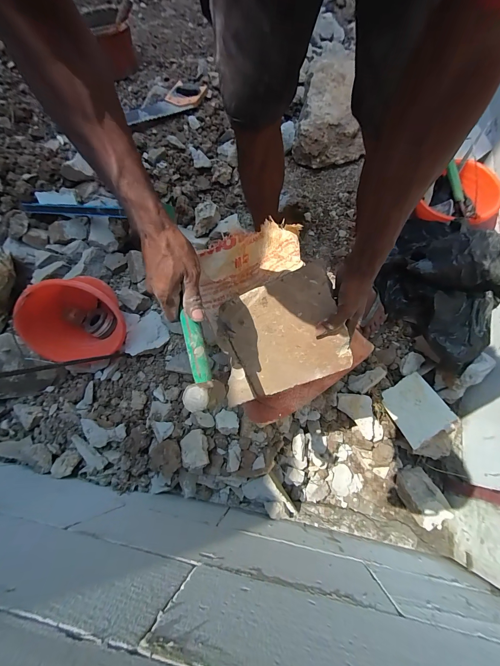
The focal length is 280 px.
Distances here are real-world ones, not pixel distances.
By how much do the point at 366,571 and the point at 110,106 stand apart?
2.681ft

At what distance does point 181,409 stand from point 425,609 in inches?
25.17

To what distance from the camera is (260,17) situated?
42.3 centimetres

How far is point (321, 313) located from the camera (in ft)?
1.61

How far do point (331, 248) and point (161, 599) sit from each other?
3.225ft

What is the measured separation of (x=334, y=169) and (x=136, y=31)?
1.21 meters

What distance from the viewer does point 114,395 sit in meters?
0.84

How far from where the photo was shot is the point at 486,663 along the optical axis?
328 mm

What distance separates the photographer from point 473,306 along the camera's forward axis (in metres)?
0.77

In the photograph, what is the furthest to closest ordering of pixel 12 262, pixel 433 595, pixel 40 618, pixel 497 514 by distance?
pixel 12 262
pixel 497 514
pixel 433 595
pixel 40 618

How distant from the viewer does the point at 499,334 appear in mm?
750

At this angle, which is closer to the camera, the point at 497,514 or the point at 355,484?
the point at 497,514

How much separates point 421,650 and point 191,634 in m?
0.27

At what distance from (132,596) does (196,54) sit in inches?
72.93

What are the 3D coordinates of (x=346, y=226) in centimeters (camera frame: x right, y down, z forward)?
(35.1, -38.9, 102.0)

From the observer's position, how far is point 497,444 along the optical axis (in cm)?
68.1

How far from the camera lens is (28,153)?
1060mm

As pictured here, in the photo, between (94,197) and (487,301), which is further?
(94,197)

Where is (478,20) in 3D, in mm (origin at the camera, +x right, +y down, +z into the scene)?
(198, -271, 238)

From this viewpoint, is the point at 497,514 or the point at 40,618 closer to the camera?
the point at 40,618

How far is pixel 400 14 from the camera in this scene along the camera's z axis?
41.0cm

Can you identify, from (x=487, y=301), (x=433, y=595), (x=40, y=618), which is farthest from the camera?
(x=487, y=301)

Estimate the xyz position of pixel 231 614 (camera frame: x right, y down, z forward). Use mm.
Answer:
(-20, 315, 322)
